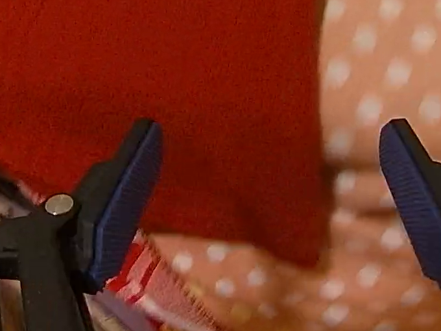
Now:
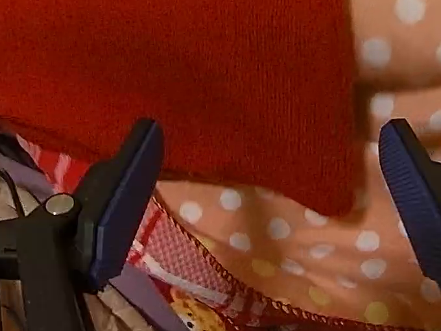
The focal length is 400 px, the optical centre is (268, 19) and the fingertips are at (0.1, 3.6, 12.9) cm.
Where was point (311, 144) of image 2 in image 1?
[285, 212]
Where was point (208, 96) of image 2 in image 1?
[196, 169]
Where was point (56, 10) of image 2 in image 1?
[57, 80]
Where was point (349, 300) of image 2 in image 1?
out of view
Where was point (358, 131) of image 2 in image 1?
[325, 203]
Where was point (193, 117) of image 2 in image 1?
[184, 185]
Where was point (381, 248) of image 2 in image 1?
[344, 295]
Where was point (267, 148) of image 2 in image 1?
[248, 213]
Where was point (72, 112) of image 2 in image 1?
[76, 172]
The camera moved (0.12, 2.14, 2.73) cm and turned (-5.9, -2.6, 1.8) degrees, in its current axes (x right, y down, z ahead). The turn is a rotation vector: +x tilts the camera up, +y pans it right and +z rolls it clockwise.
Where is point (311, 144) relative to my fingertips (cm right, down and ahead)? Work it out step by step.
In image 1: (285, 212)
Lens distortion: too large to triangulate
Depth by eye ≈ 12.9 cm
Right of the camera ≈ 1.4 cm
Down from the camera ≈ 4.2 cm
Offset = (right, down, depth) − fingertips = (1.4, 4.2, 12.9) − (0.1, 3.6, 12.9) = (1.3, 0.6, 0.0) cm
Would closing now pinch that exact spot? yes
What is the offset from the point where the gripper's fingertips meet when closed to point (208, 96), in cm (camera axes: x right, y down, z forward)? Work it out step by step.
In image 1: (196, 169)
Lens distortion: too large to triangulate
Depth by eye ≈ 14.3 cm
Right of the camera = (x − centre x) × depth / focal length = (208 − 268) × 14.3 / 400 = -2.1 cm
Down from the camera = (y − centre y) × depth / focal length = (96 − 19) × 14.3 / 400 = 2.8 cm
Offset = (right, down, depth) − fingertips = (-2.1, 2.8, 14.3) − (0.1, 3.6, 12.9) = (-2.2, -0.8, 1.4) cm
Would closing now pinch that exact spot? no
